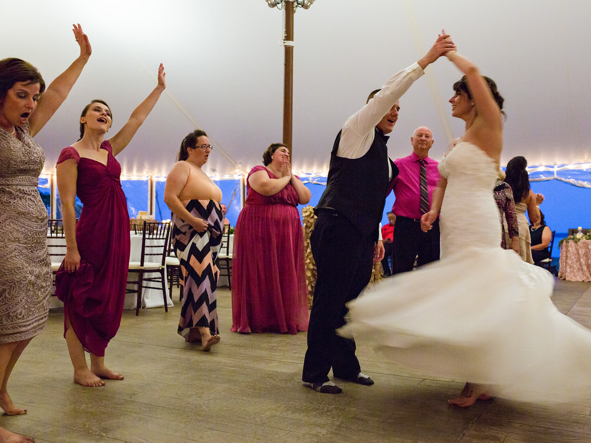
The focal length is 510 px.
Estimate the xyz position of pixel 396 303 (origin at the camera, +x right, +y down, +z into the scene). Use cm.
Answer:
(38, 30, 191)

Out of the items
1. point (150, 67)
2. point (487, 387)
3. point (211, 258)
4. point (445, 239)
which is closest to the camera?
point (487, 387)

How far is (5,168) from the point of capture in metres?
1.67

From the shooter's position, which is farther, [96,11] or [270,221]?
[96,11]

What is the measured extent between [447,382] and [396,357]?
775mm

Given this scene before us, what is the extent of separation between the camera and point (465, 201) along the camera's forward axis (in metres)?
2.05

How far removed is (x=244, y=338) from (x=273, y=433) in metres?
1.89

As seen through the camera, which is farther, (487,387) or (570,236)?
(570,236)

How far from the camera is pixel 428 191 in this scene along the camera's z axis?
11.5 feet

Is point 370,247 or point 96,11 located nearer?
point 370,247

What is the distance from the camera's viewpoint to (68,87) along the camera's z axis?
2.03 m

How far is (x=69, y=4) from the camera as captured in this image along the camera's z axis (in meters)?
10.4

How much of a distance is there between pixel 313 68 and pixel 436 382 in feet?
30.7

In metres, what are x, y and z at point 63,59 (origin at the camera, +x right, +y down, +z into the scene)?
(-5.28, -3.69, 11.64)

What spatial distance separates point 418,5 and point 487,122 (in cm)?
811

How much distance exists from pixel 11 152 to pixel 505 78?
10065mm

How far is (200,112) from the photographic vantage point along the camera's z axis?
12.6m

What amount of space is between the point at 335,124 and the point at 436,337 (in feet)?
36.4

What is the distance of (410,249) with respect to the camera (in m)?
3.37

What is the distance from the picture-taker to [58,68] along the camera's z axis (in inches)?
467

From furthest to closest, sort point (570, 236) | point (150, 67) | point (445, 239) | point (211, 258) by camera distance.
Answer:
point (150, 67), point (570, 236), point (211, 258), point (445, 239)

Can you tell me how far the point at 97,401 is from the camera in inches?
83.9

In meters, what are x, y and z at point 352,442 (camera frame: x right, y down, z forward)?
(0.19, 0.73, 1.70)
